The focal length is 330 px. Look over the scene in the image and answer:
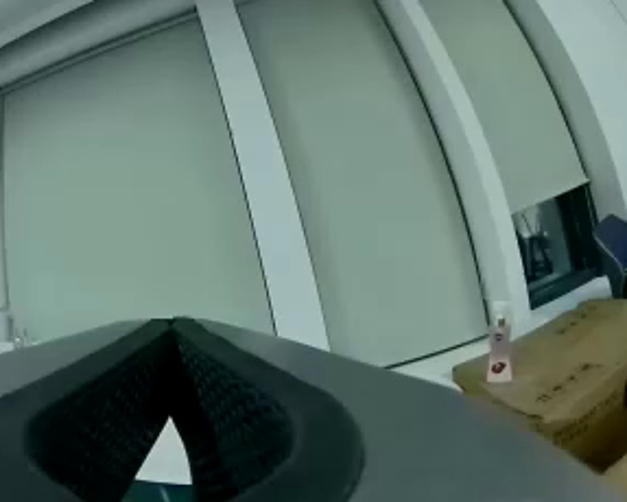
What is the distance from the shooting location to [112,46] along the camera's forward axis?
4.941 ft

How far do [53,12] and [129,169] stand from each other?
1.115 metres

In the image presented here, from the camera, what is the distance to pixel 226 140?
164.6 cm

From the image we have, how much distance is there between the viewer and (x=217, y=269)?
1.664m

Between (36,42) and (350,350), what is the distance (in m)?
2.617

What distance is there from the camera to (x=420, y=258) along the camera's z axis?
1802mm

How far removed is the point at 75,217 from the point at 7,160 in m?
0.720

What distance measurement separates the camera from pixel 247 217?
1675 mm

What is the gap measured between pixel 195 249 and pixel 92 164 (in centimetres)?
80.3

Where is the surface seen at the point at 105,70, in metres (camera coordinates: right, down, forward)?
(-1.207, -1.091, 1.522)

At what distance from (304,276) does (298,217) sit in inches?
10.30

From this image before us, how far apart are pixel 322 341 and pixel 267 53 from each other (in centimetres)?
151.4

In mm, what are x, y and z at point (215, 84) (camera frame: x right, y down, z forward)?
(-494, -920, 1622)

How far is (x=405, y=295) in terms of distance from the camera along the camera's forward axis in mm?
1802

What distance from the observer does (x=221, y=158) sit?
164.5cm

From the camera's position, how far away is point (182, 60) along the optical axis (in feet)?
5.214

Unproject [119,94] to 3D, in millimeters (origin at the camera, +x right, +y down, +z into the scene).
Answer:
(-1095, -905, 1544)

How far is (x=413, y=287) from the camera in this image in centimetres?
180.5
